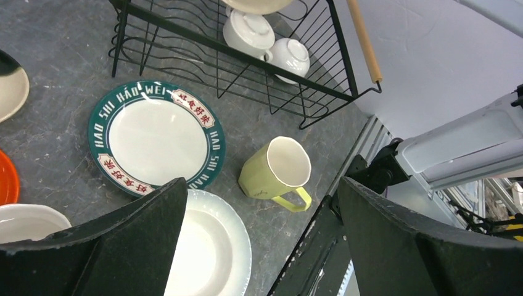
Suppose another picture is butted against this photo's right edge. Is the white bowl near [29, 221] nearer that shared border than the opposite edge? no
Which side of the image has the teal-rimmed plate near [155, 132] in it, right or left? left
